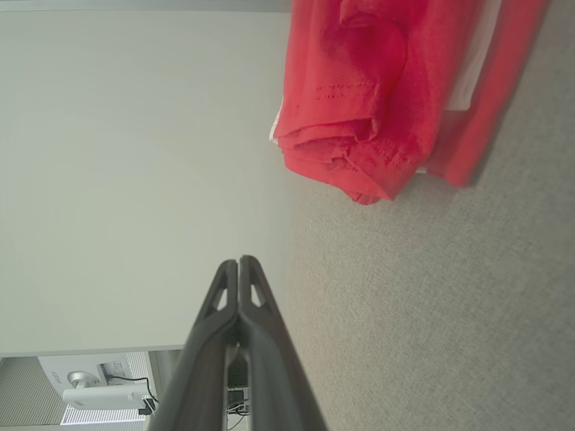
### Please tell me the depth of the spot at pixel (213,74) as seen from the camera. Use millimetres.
Somewhere near 706 millimetres.

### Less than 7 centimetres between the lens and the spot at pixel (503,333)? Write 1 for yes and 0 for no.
0

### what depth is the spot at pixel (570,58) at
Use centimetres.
I'd estimate 13.2 centimetres.

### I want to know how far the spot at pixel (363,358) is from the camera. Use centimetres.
Around 26.8 centimetres.

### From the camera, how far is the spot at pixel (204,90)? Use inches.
28.2 inches from the camera.

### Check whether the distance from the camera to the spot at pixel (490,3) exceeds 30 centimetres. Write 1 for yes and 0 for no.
0

